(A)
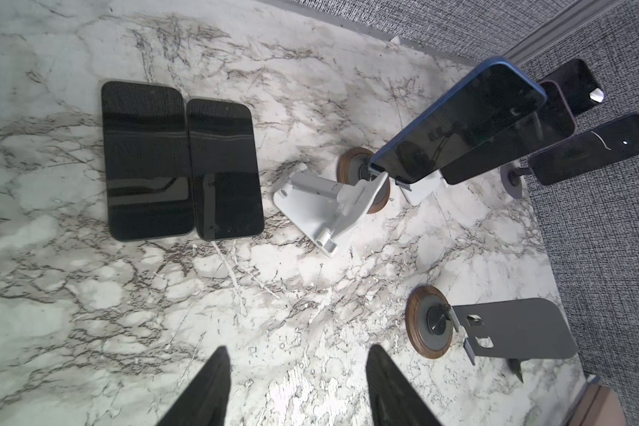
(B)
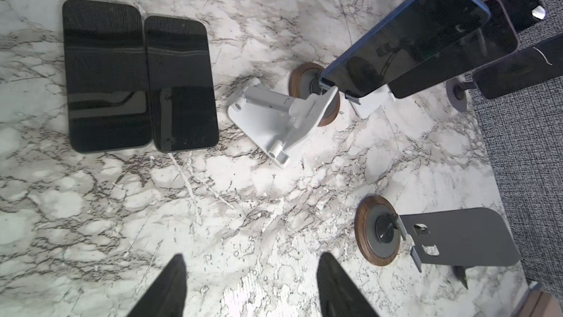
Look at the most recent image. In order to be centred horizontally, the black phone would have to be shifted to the right.
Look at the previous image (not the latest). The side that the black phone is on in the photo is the left.
